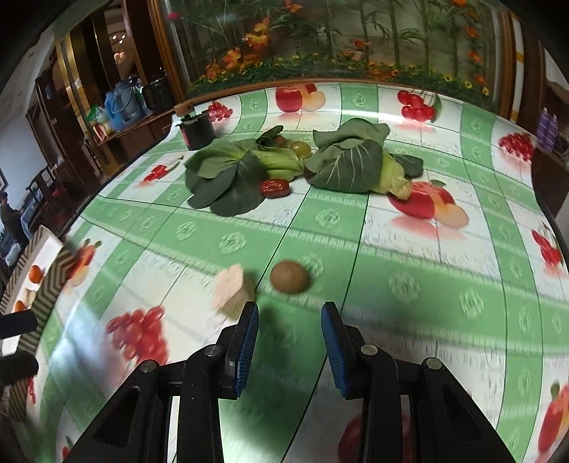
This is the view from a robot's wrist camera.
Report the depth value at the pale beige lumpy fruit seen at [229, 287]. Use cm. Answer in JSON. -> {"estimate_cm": 12.8}
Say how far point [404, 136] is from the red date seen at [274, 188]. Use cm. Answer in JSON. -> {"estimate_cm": 22.1}
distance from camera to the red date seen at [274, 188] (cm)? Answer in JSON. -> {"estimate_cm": 20.0}
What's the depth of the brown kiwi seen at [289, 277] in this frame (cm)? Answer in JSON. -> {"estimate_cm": 13.0}
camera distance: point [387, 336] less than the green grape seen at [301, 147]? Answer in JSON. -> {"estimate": true}
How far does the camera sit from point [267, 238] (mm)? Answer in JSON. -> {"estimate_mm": 176}
